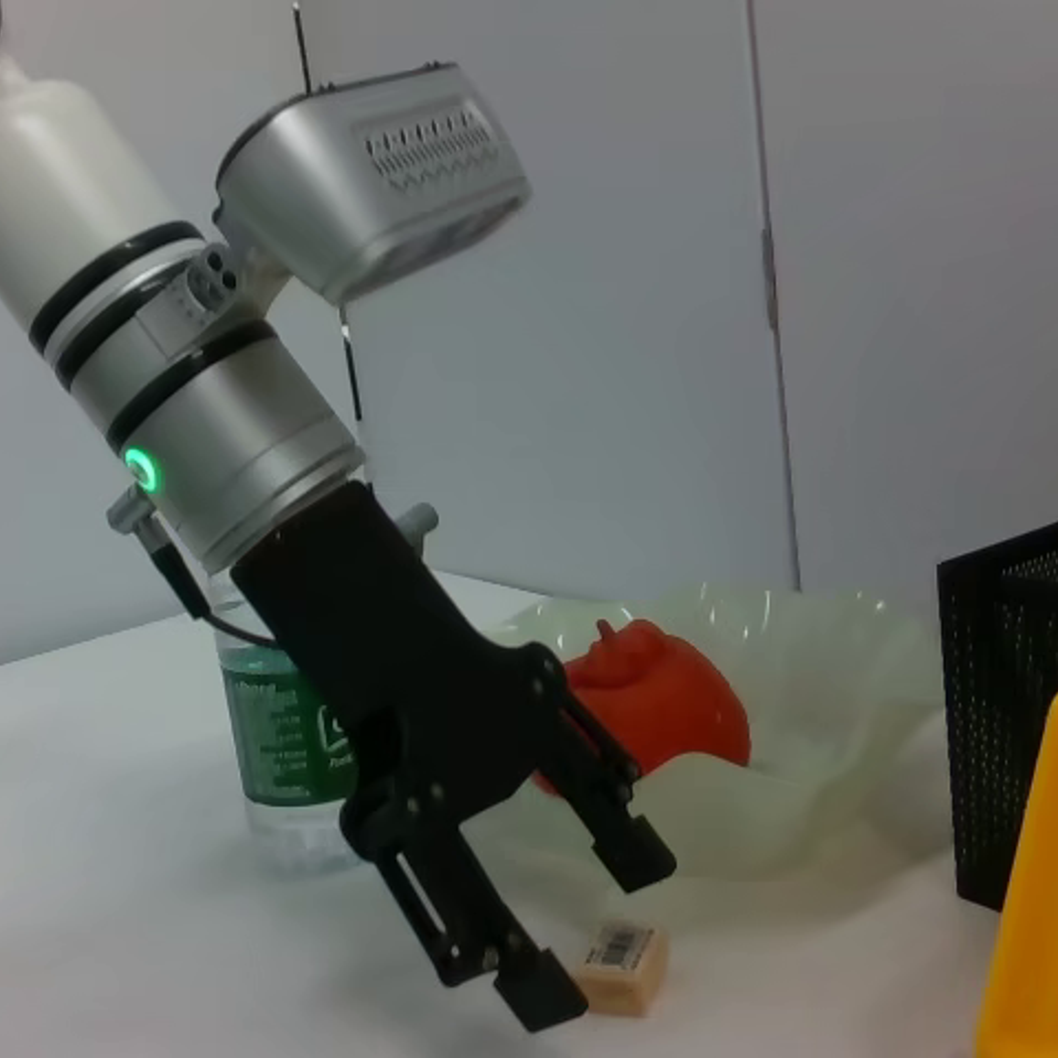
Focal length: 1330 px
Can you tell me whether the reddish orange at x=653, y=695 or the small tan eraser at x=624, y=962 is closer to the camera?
The small tan eraser.
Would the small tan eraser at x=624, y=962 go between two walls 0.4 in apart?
No.
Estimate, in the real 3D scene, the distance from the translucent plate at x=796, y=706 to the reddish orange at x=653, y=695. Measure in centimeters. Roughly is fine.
9 cm.
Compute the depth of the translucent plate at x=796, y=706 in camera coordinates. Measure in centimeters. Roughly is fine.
56 cm.
